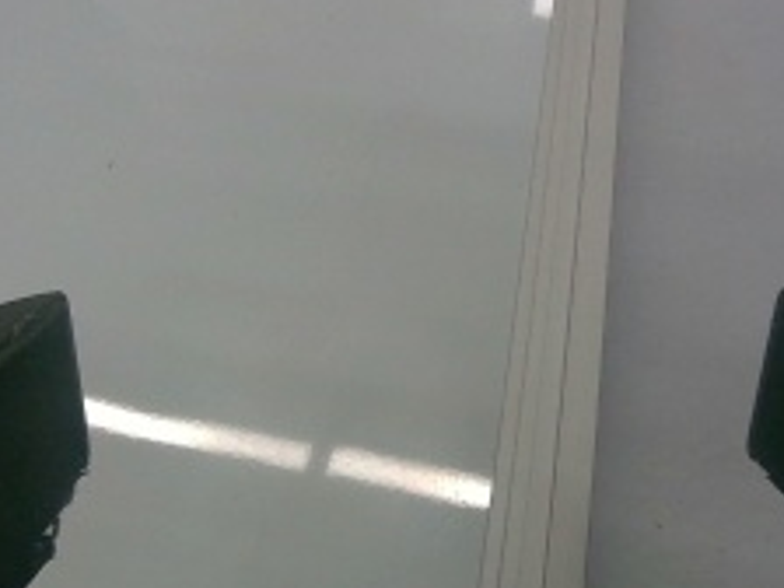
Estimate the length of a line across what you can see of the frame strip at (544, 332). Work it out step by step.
Actual span ~ 1.7 cm
Edge pixels: (513, 329), (604, 339)
Span in the image = sqrt((604 - 513)**2 + (339 - 329)**2) = 92 px
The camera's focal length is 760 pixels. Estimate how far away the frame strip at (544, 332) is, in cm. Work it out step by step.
Depth = focal length * actual span / span in the image = 760 * 1.7 / 92 = 14.0 cm
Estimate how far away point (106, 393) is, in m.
0.153
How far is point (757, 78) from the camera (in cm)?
18.0
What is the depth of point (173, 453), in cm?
14.7
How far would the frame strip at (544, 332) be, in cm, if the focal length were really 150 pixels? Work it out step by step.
Depth = focal length * actual span / span in the image = 150 * 1.7 / 92 = 2.8 cm
